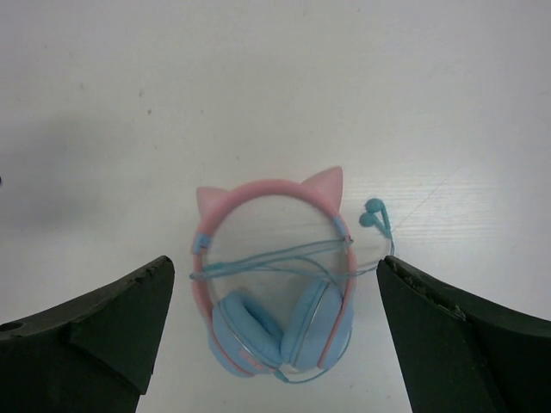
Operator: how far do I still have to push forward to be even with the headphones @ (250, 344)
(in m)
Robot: 0.032 m.
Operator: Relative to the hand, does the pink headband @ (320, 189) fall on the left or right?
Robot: Right.
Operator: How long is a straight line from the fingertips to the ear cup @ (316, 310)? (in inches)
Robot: 6.8 in.
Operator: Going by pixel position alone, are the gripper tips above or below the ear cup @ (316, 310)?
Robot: Above.
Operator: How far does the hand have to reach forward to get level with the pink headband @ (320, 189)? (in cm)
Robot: 18.4 cm.
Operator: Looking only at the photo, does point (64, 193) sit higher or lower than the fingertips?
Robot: Higher.
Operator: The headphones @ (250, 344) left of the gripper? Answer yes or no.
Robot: Yes.
